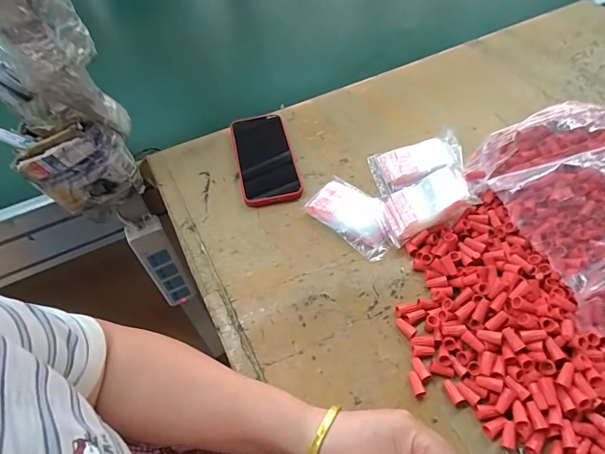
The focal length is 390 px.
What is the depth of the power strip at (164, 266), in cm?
70.0
